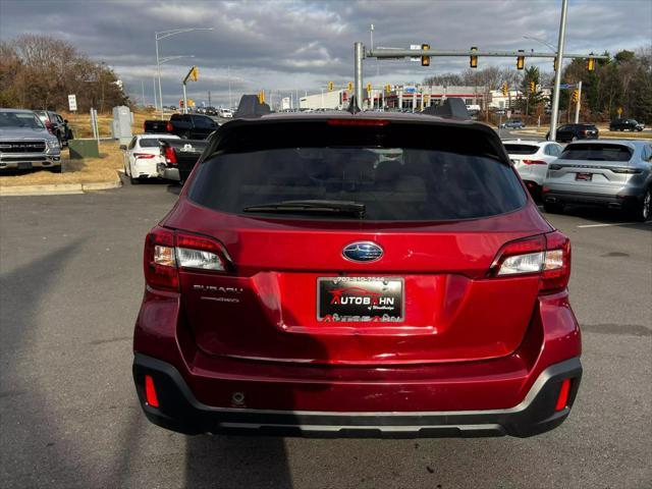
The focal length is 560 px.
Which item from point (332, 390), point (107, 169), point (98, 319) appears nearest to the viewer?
point (332, 390)

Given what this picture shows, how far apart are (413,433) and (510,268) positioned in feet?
2.62

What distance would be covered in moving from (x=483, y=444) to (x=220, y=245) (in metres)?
1.93

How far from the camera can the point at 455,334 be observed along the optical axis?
2.34m

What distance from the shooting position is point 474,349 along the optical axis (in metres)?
2.37

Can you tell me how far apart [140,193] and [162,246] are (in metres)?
13.9

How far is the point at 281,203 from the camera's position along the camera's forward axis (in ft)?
8.00

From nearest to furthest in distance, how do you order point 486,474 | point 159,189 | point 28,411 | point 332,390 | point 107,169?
point 332,390 < point 486,474 < point 28,411 < point 159,189 < point 107,169

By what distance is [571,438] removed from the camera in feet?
10.5

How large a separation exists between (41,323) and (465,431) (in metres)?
4.18

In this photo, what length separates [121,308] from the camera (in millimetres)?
5578

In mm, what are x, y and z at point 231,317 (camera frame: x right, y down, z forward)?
(-393, 304, 2350)

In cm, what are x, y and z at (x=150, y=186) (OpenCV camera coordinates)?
(-535, -175, 1716)

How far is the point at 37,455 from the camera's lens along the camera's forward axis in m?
3.03

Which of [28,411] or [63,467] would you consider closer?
[63,467]

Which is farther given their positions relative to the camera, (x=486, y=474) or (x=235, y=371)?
(x=486, y=474)

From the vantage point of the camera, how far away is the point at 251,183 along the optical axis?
2.54 metres

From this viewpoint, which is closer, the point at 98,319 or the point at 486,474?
the point at 486,474

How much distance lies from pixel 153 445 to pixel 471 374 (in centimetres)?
184

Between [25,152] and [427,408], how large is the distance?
680 inches

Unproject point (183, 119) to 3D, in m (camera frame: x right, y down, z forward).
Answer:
(-8.16, -7.17, 32.38)

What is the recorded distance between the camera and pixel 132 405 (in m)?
3.56

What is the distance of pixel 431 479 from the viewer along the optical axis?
9.37 ft
